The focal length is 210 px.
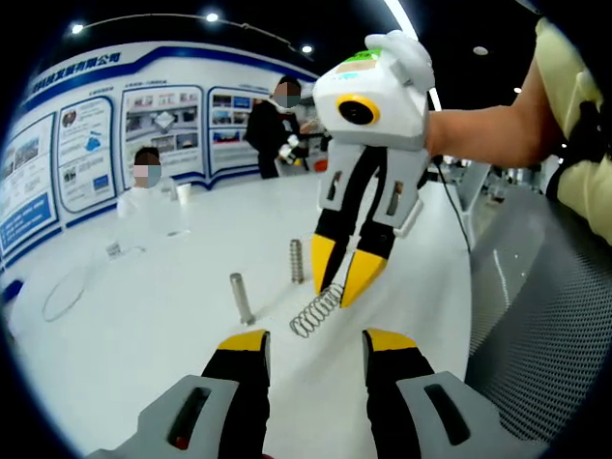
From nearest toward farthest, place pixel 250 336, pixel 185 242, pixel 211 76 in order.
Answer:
1. pixel 250 336
2. pixel 185 242
3. pixel 211 76

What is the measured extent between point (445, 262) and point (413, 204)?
237mm

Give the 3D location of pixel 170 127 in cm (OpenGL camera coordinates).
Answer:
(-141.2, 107.2, -159.5)

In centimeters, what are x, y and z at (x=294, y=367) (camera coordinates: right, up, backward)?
(-1.1, -11.5, -14.3)

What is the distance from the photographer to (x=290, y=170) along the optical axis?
5.280ft

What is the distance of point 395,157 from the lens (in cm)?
13.4

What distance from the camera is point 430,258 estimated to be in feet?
0.98

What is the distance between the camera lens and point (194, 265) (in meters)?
0.30

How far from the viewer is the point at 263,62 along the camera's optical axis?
7.062ft

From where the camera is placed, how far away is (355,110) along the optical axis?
0.345 ft

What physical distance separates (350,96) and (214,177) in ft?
8.03

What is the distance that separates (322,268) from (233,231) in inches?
13.52

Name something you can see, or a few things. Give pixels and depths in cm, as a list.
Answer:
- bare pin [240, 299]: 17.8 cm

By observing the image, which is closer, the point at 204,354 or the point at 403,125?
the point at 403,125

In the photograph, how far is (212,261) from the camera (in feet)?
1.05

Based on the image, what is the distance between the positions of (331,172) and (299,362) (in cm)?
16.4

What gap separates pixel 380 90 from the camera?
8.7 cm

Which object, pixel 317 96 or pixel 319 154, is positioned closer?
pixel 317 96
